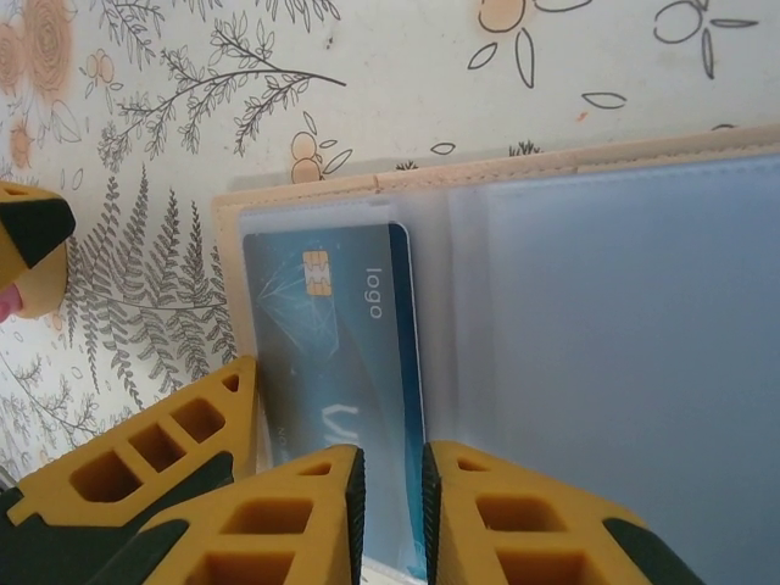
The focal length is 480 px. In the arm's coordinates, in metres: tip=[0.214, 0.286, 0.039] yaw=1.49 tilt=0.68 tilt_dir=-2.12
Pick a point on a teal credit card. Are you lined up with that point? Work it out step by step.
Teal credit card: pixel (332, 297)
Where the gripper would land if lowered straight down: (444, 429)
Offset right in the picture ≈ -0.028 m
Offset up in the picture ≈ 0.029 m
Picture right, in the arm's axes = (cos(yaw), sin(yaw)) = (cos(1.49), sin(1.49)) = (0.081, 0.997)
Picture up, in the arm's axes = (-sin(yaw), cos(yaw)) = (-0.997, 0.081)
Move = offset right * picture right + offset up * picture up = -0.028 * (0.081, 0.997) + 0.029 * (-0.997, 0.081) = (-0.031, -0.026) m
Target = tip + move = (0.214, 0.286) + (-0.031, -0.026) = (0.183, 0.260) m
Distance to move = sqrt((-0.031)^2 + (-0.026)^2) = 0.040 m
Lined up (within 0.02 m)? 0.040 >= 0.02, so no
